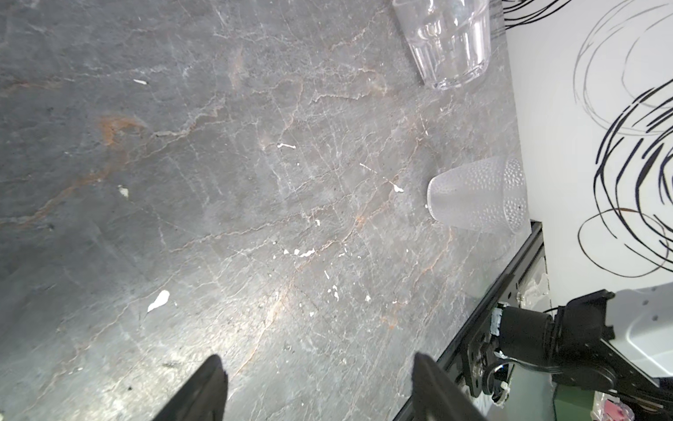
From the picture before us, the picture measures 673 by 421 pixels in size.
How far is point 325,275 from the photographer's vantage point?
0.229 meters

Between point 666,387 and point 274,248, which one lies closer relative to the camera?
point 274,248

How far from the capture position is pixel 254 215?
18.8 cm

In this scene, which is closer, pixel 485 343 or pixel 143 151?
pixel 143 151

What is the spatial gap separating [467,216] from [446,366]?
6.62 inches

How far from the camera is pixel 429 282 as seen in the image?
33.4 cm

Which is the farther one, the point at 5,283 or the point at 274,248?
the point at 274,248

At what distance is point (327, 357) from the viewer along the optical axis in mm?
228

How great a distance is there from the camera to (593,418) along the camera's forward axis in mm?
629

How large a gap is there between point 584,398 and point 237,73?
0.849m

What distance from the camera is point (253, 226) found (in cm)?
18.7

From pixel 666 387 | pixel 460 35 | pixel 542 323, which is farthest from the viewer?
pixel 542 323

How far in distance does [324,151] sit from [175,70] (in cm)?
11.2

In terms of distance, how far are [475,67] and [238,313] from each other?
0.976ft

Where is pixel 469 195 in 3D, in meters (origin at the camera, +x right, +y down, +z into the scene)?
(0.128, -0.014, 0.295)

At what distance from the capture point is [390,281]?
285 mm

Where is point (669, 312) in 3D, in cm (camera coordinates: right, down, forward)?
(30.8, 8.8, 29.7)

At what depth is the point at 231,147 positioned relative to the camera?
0.177m

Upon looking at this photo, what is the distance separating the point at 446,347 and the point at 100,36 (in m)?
0.398

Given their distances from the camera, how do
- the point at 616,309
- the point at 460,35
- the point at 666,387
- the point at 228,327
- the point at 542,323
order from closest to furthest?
1. the point at 228,327
2. the point at 460,35
3. the point at 666,387
4. the point at 616,309
5. the point at 542,323

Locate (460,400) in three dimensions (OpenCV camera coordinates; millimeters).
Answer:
(30, 43, 75)

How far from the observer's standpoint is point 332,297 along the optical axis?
0.768 feet

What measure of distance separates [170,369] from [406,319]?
0.217 metres
